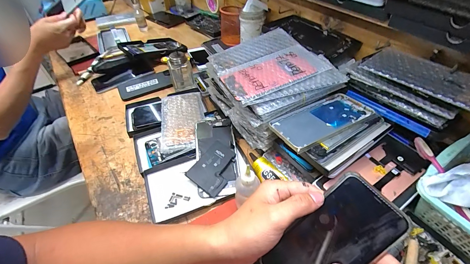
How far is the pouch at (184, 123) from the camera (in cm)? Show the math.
Edges: (182, 94), (182, 149)
Physical size parallel to the image plane ≈ 12.0 cm
Apparent size = 149 - 94 = 55 px
Focal length ≈ 230 px
Depth = focal length * physical size / apparent size = 230 * 12.0 / 55 = 50.2 cm
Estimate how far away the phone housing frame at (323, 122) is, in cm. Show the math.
Edges: (269, 124), (377, 114)
Physical size parallel to the image plane ≈ 17.9 cm
Apparent size = sqrt((377 - 269)^2 + (124 - 114)^2) = 108 px
Depth = focal length * physical size / apparent size = 230 * 17.9 / 108 = 38.1 cm
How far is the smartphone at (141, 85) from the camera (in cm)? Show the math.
Edges: (119, 93), (171, 77)
Physical size parallel to the image plane ≈ 14.7 cm
Apparent size = sqrt((171 - 119)^2 + (93 - 77)^2) = 54 px
Depth = focal length * physical size / apparent size = 230 * 14.7 / 54 = 62.6 cm
